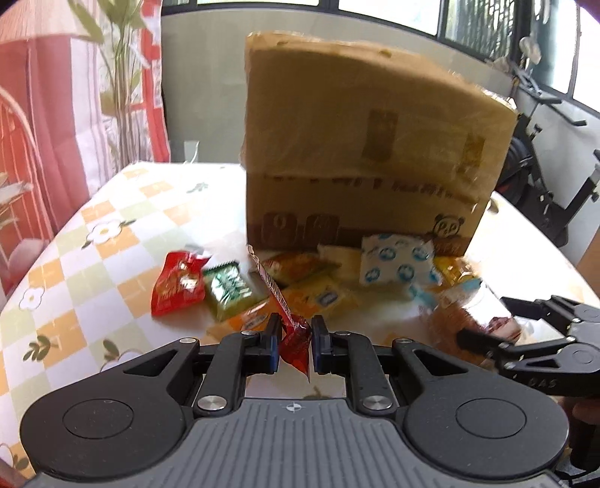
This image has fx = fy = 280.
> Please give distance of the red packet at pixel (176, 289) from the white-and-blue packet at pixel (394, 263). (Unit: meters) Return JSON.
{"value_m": 0.205}
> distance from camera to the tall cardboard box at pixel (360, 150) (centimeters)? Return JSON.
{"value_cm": 24.2}
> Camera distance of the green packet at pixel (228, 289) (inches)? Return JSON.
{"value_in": 9.7}
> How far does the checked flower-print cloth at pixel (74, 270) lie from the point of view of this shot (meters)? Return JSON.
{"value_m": 0.261}
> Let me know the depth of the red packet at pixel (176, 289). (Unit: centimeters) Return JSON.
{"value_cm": 24.4}
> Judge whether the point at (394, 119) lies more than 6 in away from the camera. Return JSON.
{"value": true}
